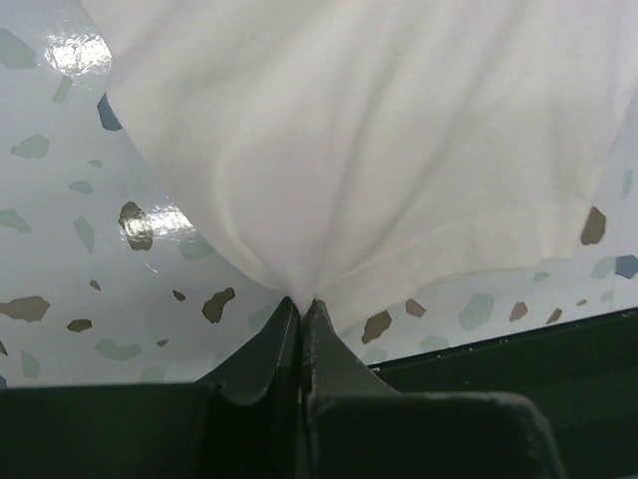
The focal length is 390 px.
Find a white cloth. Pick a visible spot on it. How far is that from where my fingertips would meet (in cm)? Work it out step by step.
Where the fingertips would meet: at (303, 307), depth ≈ 14.8 cm
White cloth: at (364, 150), depth ≈ 15.5 cm
Forward = object depth - fingertip depth = 15.5 - 14.8 = 0.7 cm
Right of the fingertips ≈ 2.4 cm
Down from the fingertips ≈ -6.1 cm
Distance = √(forward² + right² + down²) = √(0.7² + 2.4² + (-6.1)²) = 6.6 cm
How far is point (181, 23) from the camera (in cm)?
13.4
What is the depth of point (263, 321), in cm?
17.8
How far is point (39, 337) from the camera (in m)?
0.17
